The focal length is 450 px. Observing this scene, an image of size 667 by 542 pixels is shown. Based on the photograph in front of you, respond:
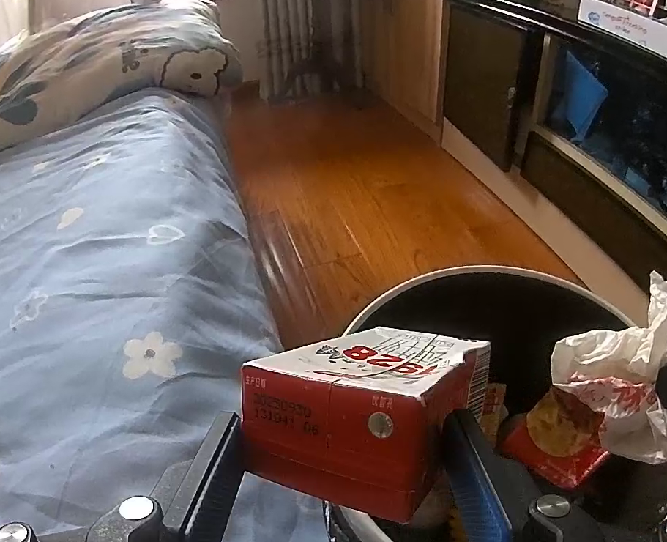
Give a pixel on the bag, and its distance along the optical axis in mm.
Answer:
(639, 383), 134 mm

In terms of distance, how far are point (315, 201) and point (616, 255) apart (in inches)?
34.39

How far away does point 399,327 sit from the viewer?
0.878 feet

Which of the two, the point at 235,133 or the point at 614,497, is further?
the point at 235,133

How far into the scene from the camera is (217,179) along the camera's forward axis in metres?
0.590

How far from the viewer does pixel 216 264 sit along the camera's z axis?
0.403m

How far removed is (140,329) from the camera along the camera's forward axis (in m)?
0.293

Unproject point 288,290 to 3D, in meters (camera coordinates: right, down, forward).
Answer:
(-0.110, 0.047, 1.105)

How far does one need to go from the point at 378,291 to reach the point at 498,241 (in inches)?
15.44

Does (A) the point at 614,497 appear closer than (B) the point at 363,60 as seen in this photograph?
Yes

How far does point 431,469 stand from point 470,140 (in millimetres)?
1423

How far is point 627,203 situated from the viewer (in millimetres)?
850

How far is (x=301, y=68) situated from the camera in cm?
202.3

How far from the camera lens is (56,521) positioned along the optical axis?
18.4 cm

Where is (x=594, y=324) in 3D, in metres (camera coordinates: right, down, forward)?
(0.165, 0.031, 0.254)

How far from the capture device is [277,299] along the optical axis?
1.081m

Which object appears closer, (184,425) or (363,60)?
(184,425)

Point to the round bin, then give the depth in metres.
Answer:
(485, 277), 0.276 metres

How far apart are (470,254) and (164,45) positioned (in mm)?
889
